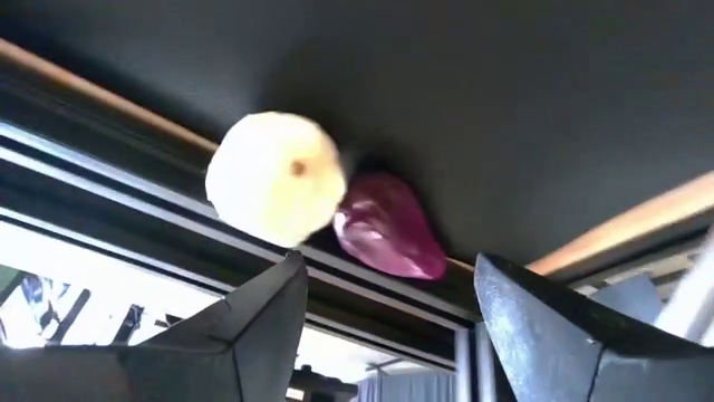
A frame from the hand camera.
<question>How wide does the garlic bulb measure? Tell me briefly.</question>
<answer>Probably around 39 mm.</answer>
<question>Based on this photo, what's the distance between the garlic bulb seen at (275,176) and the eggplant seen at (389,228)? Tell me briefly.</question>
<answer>roughly 45 mm</answer>
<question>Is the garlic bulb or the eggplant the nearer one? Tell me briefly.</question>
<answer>The nearer one is the garlic bulb.</answer>
